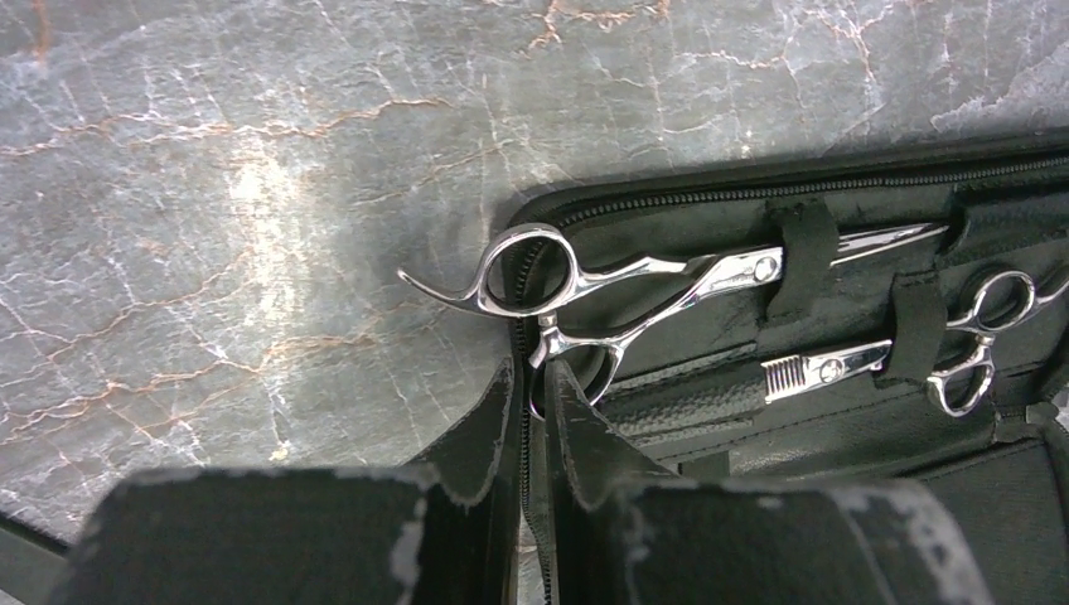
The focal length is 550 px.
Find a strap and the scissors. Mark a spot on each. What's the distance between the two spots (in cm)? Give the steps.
Strap: pixel (803, 219), depth: about 15.4 cm
Scissors: pixel (740, 270), depth: about 15.2 cm
Gap across the image: about 2.4 cm
Depth gap = 15.4 - 15.2 = 0.2 cm
Straight-line distance = sqrt(gap across the image^2 + depth gap^2) = sqrt(2.4^2 + 0.2^2) = 2.4 cm
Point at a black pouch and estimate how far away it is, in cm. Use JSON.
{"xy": [859, 429], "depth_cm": 19.1}
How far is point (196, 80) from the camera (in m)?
0.120
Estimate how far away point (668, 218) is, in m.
0.146
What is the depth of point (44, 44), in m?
0.111
